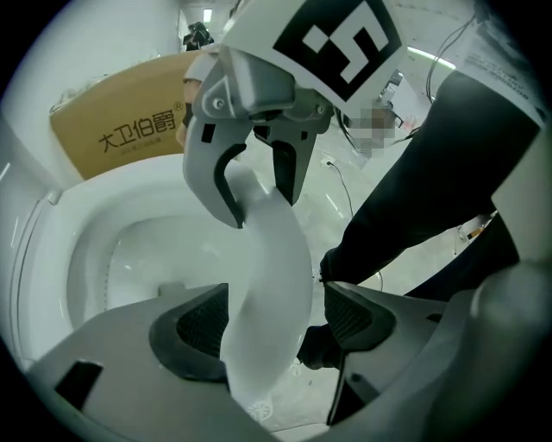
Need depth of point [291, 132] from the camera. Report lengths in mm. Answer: 109 millimetres
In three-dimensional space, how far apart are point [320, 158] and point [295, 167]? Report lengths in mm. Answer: 1183 millimetres
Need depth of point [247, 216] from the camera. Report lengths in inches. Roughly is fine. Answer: 6 inches
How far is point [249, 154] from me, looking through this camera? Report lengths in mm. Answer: 963 millimetres
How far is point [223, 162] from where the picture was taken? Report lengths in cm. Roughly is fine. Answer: 10 centimetres
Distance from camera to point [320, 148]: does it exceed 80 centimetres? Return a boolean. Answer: True
